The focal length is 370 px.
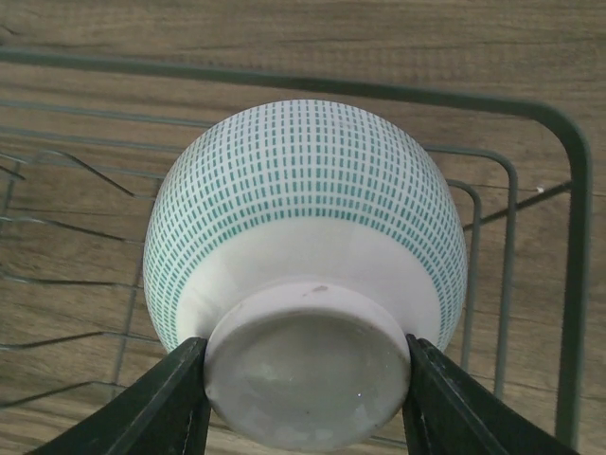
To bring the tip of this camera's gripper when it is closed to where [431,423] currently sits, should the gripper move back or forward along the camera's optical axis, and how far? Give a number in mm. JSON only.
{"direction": "back", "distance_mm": 17}

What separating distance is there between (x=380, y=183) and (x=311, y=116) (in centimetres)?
2.5

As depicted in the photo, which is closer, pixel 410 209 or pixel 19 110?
pixel 410 209

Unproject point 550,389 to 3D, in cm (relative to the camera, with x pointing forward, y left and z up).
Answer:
(22.1, -15.1, -9.8)

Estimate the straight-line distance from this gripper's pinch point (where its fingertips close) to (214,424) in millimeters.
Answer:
180

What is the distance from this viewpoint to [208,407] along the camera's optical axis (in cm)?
9.3

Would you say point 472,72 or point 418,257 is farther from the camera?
point 472,72

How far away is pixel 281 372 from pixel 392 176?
0.053 metres

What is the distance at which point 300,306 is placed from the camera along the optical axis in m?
0.076

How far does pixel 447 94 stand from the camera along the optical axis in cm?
14.1

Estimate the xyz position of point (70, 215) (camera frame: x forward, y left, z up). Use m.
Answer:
(0.271, 0.170, 0.009)

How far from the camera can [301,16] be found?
278mm

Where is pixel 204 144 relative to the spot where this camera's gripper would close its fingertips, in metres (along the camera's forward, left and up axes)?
(0.006, 0.028, 0.057)

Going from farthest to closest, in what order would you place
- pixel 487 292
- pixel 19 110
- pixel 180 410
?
pixel 19 110
pixel 487 292
pixel 180 410

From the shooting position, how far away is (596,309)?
0.225 metres

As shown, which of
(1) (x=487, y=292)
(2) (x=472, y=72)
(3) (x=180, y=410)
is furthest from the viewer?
(2) (x=472, y=72)

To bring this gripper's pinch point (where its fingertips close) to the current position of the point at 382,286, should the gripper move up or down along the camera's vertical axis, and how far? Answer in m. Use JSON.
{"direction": "up", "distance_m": 0.021}

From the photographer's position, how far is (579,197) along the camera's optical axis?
0.132m

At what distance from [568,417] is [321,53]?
0.254 metres

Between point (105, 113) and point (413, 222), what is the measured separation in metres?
0.273

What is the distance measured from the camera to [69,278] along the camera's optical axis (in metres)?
0.263

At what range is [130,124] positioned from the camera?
0.277 m

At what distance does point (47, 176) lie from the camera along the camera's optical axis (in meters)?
0.277

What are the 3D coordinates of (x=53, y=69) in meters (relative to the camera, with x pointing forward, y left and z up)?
(0.292, 0.198, 0.126)

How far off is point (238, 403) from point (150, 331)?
189mm

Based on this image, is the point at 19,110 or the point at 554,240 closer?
the point at 554,240

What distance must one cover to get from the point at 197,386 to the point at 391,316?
0.160ft
